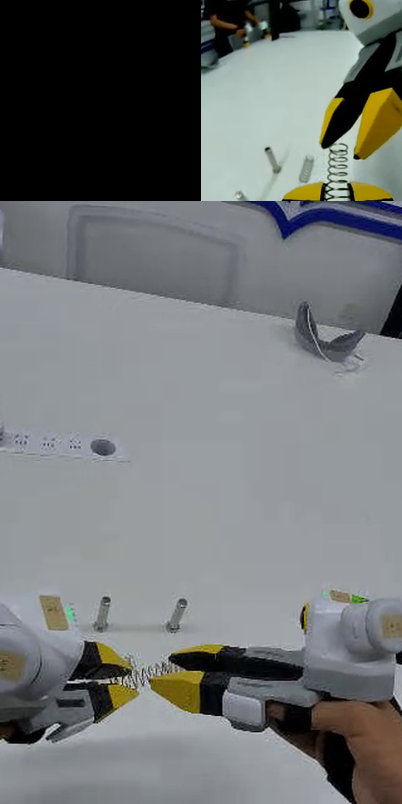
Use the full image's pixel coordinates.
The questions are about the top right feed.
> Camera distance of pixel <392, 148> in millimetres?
The depth is 286 millimeters.
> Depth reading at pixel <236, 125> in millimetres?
That's 428 millimeters.
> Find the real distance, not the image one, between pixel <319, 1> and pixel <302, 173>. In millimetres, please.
It's about 3698 millimeters.
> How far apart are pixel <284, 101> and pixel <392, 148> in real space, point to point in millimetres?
Roughly 325 millimeters.
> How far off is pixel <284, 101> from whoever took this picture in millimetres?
Its depth is about 498 millimeters.
